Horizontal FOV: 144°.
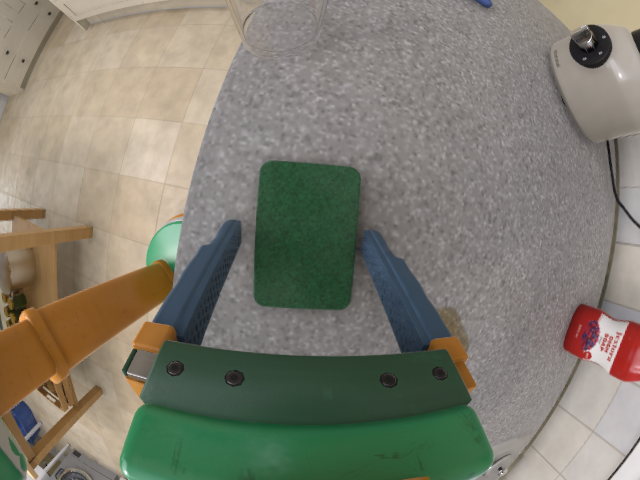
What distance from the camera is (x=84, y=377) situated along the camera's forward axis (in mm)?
1057

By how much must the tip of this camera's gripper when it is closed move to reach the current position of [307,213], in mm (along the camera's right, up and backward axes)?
(4, 14, 11)

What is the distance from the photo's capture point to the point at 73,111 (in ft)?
2.94

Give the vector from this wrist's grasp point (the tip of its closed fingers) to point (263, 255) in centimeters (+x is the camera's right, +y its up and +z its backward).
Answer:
(-2.4, -1.2, 1.1)

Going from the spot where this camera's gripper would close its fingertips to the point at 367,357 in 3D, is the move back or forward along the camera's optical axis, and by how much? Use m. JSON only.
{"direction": "back", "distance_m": 0.107}

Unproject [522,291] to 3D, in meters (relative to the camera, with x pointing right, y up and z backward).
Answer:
(0.225, -0.057, -0.217)

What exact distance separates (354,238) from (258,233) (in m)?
0.06

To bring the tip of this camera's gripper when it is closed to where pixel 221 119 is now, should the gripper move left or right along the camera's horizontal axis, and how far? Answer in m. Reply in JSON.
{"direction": "left", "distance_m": 0.066}

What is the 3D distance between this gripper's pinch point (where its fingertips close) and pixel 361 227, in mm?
51

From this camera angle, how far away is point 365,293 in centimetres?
19.9

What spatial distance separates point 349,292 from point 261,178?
92 mm

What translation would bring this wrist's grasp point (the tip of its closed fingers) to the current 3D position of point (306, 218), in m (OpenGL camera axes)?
(0.003, 0.011, 0.011)

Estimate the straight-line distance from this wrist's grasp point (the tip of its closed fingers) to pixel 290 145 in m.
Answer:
0.07

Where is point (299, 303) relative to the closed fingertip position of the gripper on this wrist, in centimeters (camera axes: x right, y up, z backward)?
(-0.2, -4.4, 0.6)

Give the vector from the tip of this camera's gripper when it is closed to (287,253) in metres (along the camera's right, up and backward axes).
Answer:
(-0.009, -0.011, 0.010)

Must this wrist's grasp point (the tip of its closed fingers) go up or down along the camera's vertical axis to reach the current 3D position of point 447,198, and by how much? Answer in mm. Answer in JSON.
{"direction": "up", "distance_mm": 33}

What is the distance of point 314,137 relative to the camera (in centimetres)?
18.4

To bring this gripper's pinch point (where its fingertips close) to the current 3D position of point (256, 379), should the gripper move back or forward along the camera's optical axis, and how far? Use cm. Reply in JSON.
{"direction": "back", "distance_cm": 11.6}

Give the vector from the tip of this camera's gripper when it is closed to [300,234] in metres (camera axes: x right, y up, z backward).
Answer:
(-0.001, 0.001, 0.010)

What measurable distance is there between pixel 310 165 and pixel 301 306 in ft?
0.30
